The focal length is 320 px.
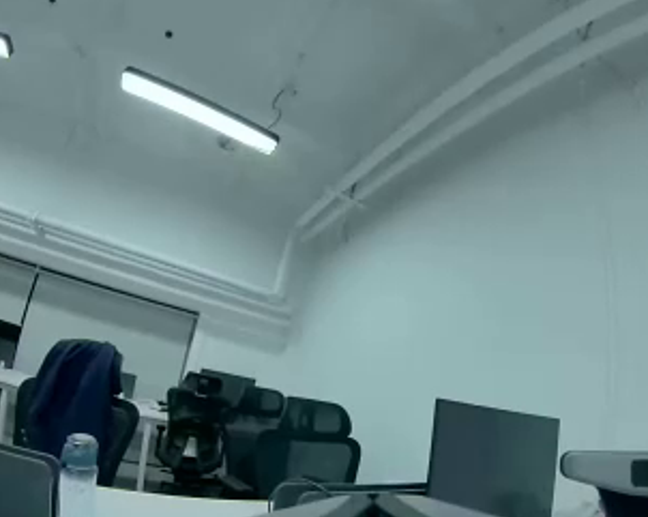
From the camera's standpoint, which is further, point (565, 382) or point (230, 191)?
point (230, 191)

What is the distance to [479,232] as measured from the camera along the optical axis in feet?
5.777

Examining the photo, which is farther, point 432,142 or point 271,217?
point 271,217

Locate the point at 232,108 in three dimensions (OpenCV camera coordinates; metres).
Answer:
(-0.809, -1.339, 2.850)

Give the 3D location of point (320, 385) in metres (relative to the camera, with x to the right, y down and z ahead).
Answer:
(-0.045, 1.070, 2.614)

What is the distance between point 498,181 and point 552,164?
35.0 centimetres

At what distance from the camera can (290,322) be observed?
367.9cm

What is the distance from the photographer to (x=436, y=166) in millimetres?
2431

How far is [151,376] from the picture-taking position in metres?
3.017

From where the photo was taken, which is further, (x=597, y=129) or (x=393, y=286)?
(x=393, y=286)

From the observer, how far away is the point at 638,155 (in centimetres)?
103.9

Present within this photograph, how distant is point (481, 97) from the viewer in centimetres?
169.3

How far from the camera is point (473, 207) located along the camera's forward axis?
6.227 feet

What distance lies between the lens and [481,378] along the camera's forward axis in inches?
52.88

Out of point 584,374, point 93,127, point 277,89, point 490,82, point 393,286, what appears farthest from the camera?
point 93,127

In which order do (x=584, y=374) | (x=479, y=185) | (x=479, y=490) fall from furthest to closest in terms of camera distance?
(x=479, y=185), (x=584, y=374), (x=479, y=490)

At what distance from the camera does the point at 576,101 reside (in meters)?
1.473

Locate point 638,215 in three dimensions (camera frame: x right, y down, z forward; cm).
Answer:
(122.2, -24.3, 96.4)

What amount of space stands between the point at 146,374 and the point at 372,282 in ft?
8.032

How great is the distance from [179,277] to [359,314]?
5.805 ft

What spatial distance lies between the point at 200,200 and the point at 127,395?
2.092 metres

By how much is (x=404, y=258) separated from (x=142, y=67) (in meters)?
2.692

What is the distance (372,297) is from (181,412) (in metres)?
1.753
